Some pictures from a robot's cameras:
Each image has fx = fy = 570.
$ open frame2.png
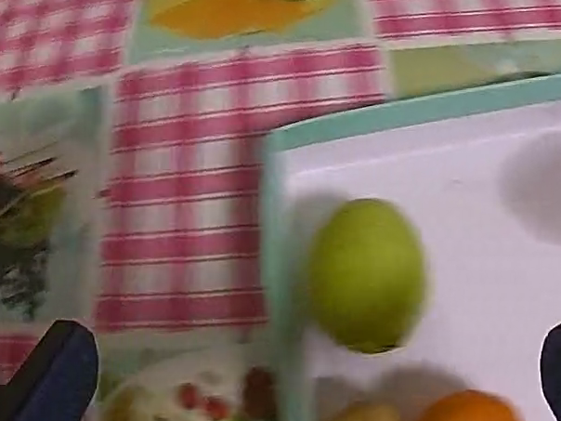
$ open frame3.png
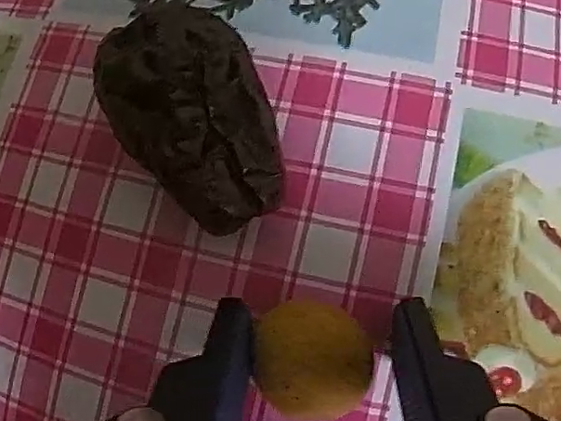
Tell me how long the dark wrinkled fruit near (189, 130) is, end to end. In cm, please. 5.4 centimeters.
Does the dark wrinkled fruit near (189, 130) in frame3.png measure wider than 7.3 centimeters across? Nope.
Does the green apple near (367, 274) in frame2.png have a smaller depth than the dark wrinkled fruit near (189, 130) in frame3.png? Nope.
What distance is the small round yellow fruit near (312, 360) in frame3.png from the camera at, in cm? 10.8 centimeters.
